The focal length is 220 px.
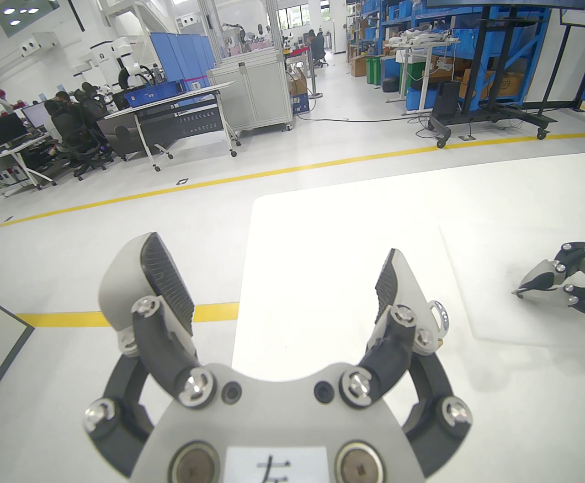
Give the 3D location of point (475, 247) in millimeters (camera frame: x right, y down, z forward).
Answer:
(296, 10, 326)

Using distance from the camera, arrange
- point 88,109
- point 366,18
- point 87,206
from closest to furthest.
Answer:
point 87,206 < point 88,109 < point 366,18

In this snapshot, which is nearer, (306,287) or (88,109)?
(306,287)

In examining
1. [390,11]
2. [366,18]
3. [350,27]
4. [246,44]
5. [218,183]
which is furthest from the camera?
[350,27]

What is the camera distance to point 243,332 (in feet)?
0.990

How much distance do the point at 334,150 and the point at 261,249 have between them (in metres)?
2.157

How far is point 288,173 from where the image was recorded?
207.0 centimetres

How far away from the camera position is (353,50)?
5734 millimetres

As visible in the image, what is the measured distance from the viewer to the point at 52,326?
1.226 metres

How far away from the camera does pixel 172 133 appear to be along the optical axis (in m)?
2.624

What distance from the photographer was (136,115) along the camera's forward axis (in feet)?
7.969

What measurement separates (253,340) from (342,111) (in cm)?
360.2

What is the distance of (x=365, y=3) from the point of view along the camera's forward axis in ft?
15.617

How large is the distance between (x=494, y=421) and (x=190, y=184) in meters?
2.498

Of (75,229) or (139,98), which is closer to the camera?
(75,229)

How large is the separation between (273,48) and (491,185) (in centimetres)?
312.8

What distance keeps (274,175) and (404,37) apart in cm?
231.8

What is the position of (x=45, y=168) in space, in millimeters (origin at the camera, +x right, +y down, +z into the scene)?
(-3843, -1169, 3233)

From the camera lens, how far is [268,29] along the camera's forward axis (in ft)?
8.499

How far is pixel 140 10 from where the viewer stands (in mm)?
3985

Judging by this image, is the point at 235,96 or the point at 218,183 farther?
the point at 235,96

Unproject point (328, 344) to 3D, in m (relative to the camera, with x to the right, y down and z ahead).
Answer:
(0.056, 0.129, 0.273)

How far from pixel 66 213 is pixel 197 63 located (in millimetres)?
5500
